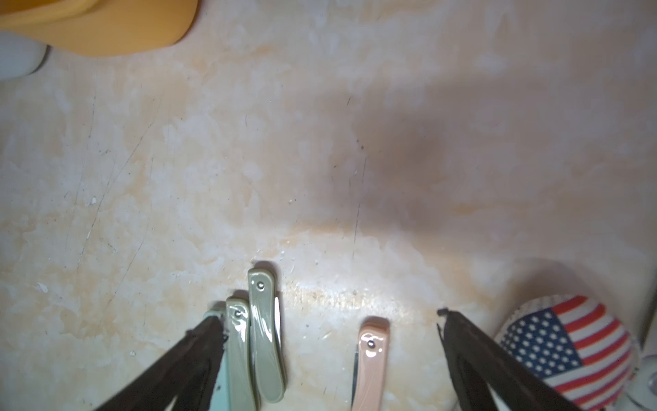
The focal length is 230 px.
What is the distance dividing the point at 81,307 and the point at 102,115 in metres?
0.181

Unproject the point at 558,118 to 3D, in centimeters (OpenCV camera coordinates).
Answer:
(13.9, -4.8, 13.9)

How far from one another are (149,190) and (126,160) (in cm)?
3.5

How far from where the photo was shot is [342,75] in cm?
16.5

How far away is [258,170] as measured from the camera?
183mm

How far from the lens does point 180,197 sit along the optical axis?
201 millimetres

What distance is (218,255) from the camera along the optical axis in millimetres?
197

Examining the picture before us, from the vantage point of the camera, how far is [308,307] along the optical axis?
0.597 feet

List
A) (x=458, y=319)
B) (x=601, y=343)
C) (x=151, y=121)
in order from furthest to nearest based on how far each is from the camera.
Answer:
(x=151, y=121) → (x=601, y=343) → (x=458, y=319)

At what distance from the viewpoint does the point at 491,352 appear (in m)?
0.072

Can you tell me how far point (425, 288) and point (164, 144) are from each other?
23.9 centimetres

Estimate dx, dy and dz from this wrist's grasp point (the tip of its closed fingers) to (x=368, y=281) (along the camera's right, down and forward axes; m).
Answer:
(0.029, 0.003, 0.075)

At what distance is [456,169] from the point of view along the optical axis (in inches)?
6.01

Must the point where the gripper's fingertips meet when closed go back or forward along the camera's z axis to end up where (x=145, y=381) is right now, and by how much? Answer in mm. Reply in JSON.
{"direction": "back", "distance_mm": 33}

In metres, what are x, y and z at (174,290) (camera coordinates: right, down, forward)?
(-0.140, 0.074, 0.208)

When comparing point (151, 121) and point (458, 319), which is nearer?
point (458, 319)

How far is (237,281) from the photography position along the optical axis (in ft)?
0.638

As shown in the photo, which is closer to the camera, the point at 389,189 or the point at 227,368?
the point at 389,189

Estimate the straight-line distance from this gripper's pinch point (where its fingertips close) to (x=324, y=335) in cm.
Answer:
9.7

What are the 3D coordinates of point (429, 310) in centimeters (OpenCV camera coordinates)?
(7.1, 7.0, 16.2)

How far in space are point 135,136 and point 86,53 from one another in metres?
0.074

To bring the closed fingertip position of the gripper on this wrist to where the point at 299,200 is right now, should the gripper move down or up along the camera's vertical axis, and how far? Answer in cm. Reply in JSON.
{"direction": "up", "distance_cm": 5.3}

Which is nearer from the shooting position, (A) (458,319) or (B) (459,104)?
(A) (458,319)

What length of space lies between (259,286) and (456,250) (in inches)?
5.80

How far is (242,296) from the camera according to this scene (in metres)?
0.194

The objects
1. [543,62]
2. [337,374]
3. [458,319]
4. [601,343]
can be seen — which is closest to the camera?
[458,319]

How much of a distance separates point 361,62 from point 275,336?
0.203 metres
